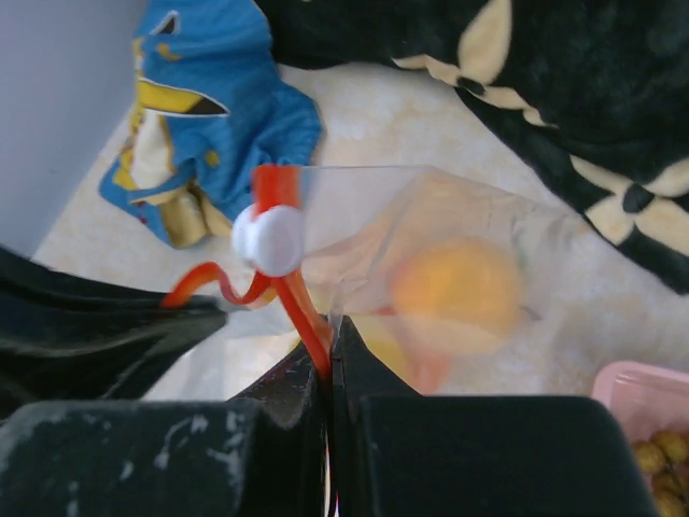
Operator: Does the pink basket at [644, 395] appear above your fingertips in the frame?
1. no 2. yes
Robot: 1
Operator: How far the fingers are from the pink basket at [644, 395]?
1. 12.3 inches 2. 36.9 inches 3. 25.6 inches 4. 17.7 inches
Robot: 1
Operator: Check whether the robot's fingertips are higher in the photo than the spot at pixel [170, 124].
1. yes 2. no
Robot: 2
